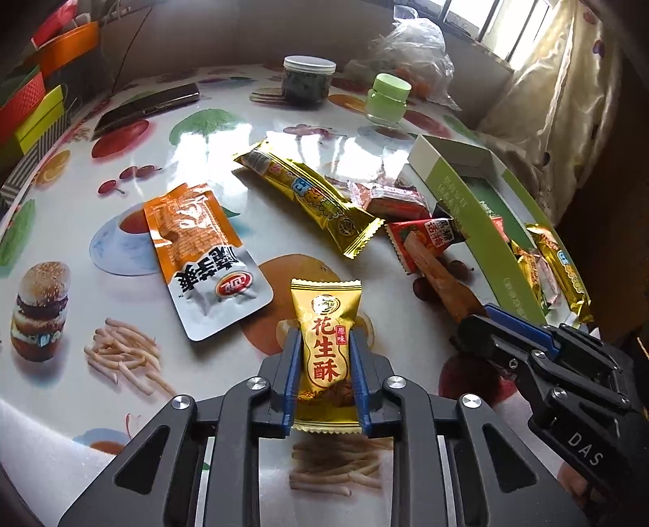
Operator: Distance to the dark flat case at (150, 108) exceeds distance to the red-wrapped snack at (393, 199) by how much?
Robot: By about 4.2cm.
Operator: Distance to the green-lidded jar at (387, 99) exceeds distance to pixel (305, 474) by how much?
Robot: By about 15.8cm.
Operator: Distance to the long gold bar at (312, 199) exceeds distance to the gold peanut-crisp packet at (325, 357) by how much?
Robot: By about 5.1cm.
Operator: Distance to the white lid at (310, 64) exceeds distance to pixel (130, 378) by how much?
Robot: By about 13.4cm.
